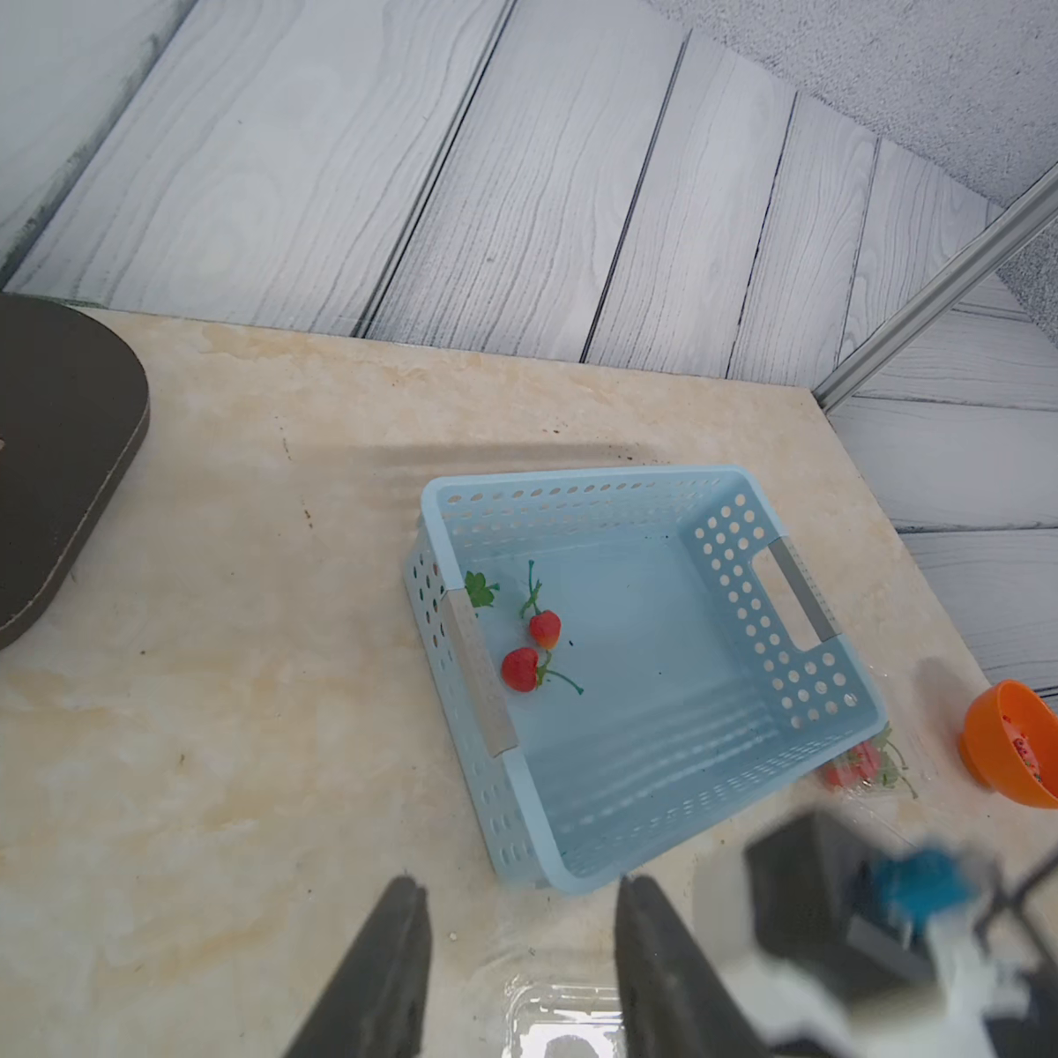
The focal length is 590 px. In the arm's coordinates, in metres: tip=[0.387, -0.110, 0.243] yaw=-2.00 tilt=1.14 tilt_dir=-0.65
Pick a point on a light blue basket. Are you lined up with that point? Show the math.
Light blue basket: pixel (706, 714)
Spot straight below the gripper: (276, 954)
Offset right in the picture: about 0.273 m
Offset up in the picture: about 0.145 m
Picture right, in the arm's axes = (cos(yaw), sin(yaw)) = (cos(-2.00), sin(-2.00)) = (-0.416, -0.909)
Picture up, in the arm's axes = (-sin(yaw), cos(yaw)) = (0.909, -0.416)
Move = offset right * picture right + offset up * picture up = 0.273 * (-0.416, -0.909) + 0.145 * (0.909, -0.416) = (0.018, -0.308) m
Target = tip + move = (0.387, -0.110) + (0.018, -0.308) = (0.405, -0.418) m
Distance to move = sqrt(0.018^2 + (-0.308)^2) = 0.309 m
Lined up (within 0.02 m)? 0.309 >= 0.02, so no
